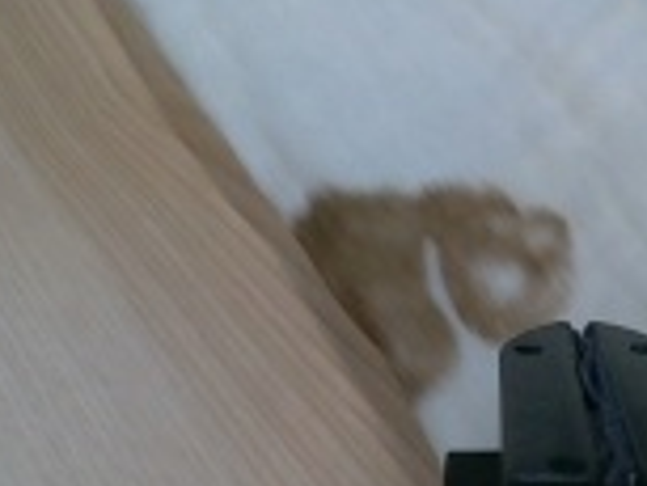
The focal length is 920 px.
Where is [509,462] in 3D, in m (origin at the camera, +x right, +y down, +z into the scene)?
(0.015, 0.018, 0.074)

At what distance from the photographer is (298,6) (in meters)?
0.178

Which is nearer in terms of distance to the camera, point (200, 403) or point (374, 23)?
point (200, 403)

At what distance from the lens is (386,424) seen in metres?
0.133

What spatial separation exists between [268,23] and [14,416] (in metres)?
0.081

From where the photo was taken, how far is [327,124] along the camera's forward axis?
0.533 feet

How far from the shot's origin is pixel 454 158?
15.3 cm

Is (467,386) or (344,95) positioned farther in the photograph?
(344,95)

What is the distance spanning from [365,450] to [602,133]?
65 millimetres

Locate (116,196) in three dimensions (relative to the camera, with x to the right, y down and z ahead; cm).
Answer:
(-3.4, -0.7, 16.6)

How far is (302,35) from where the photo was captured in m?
0.174

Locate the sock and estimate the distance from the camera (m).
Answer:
(454, 19), 0.168 m

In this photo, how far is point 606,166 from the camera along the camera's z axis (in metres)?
0.145

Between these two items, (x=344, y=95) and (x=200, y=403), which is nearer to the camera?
(x=200, y=403)

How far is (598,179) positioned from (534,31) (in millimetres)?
33

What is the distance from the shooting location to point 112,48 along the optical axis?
18.4 cm

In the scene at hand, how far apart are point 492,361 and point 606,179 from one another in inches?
1.53

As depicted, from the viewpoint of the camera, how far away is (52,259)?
16.2 centimetres
